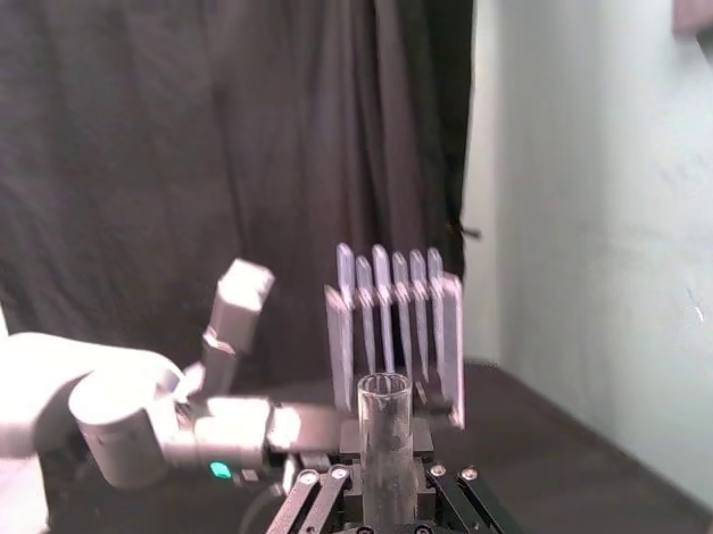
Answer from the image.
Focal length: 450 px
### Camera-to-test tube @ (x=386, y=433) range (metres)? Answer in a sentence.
Looking through the camera, the test tube @ (x=386, y=433) is about 0.139 metres away.

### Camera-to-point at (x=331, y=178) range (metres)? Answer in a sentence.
Looking through the camera, the point at (x=331, y=178) is about 1.018 metres away.

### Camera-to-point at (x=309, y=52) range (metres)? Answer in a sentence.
Looking through the camera, the point at (x=309, y=52) is about 1.019 metres away.

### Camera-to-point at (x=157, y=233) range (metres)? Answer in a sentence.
Looking through the camera, the point at (x=157, y=233) is about 1.072 metres away.

